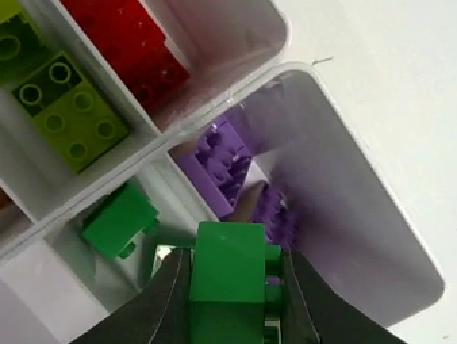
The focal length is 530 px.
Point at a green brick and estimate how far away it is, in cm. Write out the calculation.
Position in the image: (81, 126)
Edges: (53, 147), (109, 104)
Size in the image = √((109 − 53)² + (147 − 104)²) = 71 px
Real size ≈ 3.2 cm
Depth = focal length × real size / size in the image = 530 × 3.2 / 71 = 23.9 cm
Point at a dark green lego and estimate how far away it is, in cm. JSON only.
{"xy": [234, 259], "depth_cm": 13.7}
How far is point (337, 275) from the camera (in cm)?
22.8
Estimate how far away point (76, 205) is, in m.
0.175
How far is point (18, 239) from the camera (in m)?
0.181
